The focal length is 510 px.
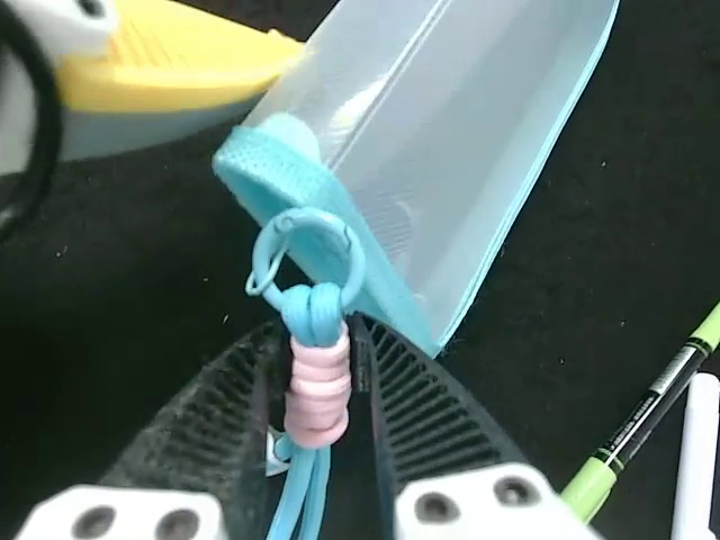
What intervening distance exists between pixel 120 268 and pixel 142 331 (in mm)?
26

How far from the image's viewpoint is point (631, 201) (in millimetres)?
249

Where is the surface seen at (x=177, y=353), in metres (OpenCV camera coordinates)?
(-0.067, 0.034, 0.194)

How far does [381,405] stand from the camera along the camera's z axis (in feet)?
0.323

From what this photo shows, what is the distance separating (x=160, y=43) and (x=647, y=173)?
24.4cm

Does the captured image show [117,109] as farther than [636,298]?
No

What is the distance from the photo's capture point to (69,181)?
8.00 inches

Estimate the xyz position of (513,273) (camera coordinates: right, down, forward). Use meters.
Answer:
(0.071, 0.004, 0.227)

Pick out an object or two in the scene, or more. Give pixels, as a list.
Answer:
- pull cord (315, 305)
- pouch (449, 135)

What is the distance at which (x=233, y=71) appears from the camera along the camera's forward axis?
106 millimetres

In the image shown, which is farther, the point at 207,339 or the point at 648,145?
the point at 648,145

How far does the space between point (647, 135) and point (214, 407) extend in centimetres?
25.9

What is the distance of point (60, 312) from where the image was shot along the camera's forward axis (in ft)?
0.625

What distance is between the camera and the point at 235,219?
21.2cm

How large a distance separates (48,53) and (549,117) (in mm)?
224

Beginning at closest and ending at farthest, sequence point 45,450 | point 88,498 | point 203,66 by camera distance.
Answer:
point 88,498
point 203,66
point 45,450

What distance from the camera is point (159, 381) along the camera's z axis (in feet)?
0.625

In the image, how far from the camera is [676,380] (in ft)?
0.733
